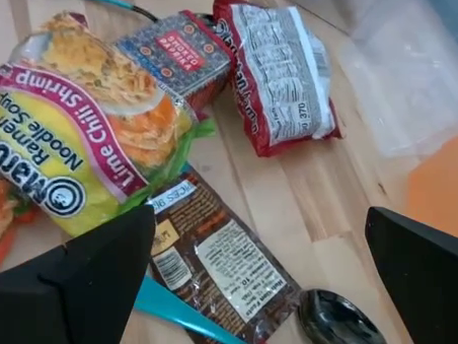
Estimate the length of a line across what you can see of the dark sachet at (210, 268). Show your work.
True span ≈ 6.8 cm
Opposite edges: (179, 297), (251, 230)
Span in pixels = sqrt((251 - 179)^2 + (297 - 230)^2) = 98 px
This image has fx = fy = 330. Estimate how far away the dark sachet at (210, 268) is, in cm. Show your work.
Depth = focal length * true span / span in pixels = 330 * 6.8 / 98 = 22.9 cm
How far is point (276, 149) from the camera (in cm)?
26.3
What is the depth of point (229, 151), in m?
0.277
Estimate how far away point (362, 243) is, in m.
0.284
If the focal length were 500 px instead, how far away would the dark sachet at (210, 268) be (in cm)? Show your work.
Depth = focal length * true span / span in pixels = 500 * 6.8 / 98 = 34.7 cm
